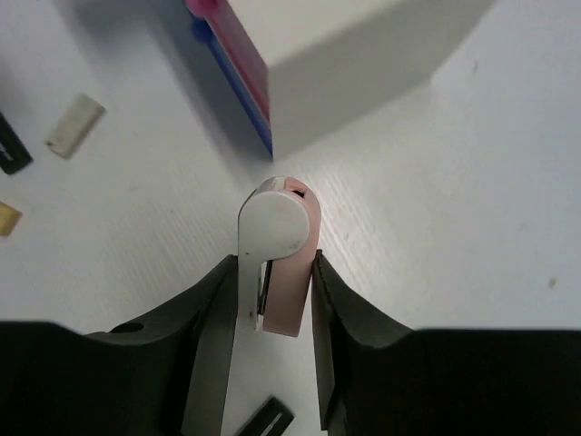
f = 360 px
I'd like the distance from the camera to point x=232, y=180. Report lengths in centimeters. No need to be exact. Number only.
31
I'd like the distance from the camera to the white-pink eraser near x=283, y=257. Report lengths in centimeters. No need to be exact. Number only.
13
I'd like the distance from the camera to point x=424, y=302. Report lengths in centimeters. No need to be exact. Number only.
30
I'd like the distance from the camera to point x=471, y=194. Report lengths in centimeters. No need to be exact. Number only.
32
I'd like the distance from the camera to point x=373, y=35. Report lengths in centimeters. No need to be exact. Number only.
18
I'd like the distance from the camera to point x=123, y=157. Report lengths in centimeters. No need to be exact. Number only.
31
Estimate depth: point x=190, y=117. Report lengths in centimeters. No need to be exact. Number only.
31
